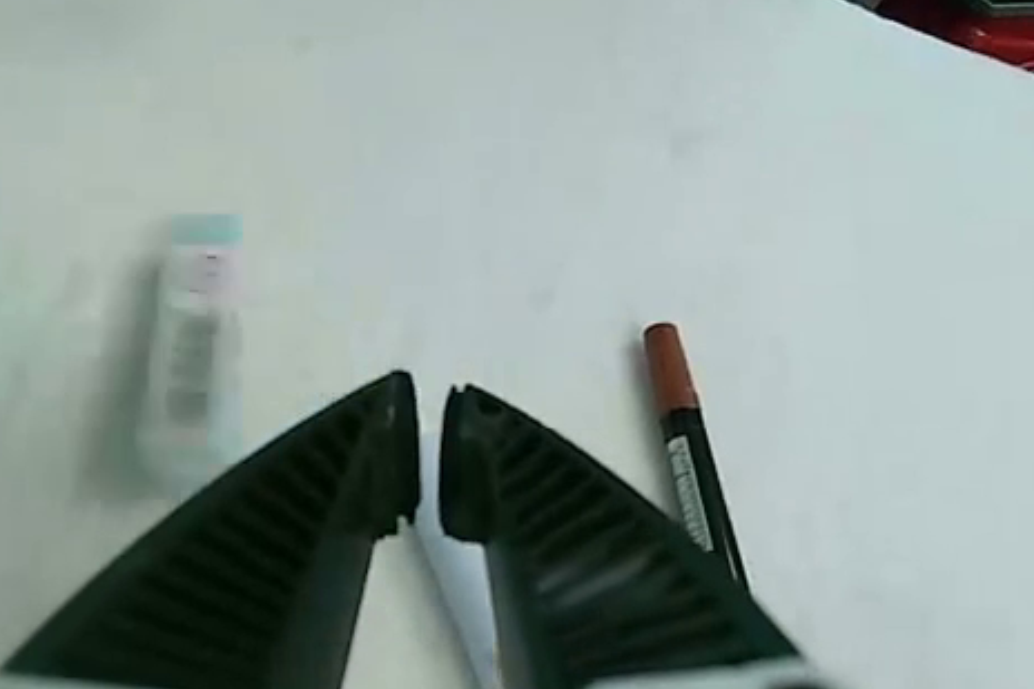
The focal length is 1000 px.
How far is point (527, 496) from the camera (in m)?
0.109
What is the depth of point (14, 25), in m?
0.255
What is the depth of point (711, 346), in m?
0.264
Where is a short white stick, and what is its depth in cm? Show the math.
Location: (194, 348)
Edge pixels: (147, 356), (236, 355)
Apparent size = sqrt((236 - 147)**2 + (356 - 355)**2) = 89 px
Physical size ~ 1.9 cm
Distance from the camera = focal length * physical size / apparent size = 1000 * 1.9 / 89 = 21.3 cm
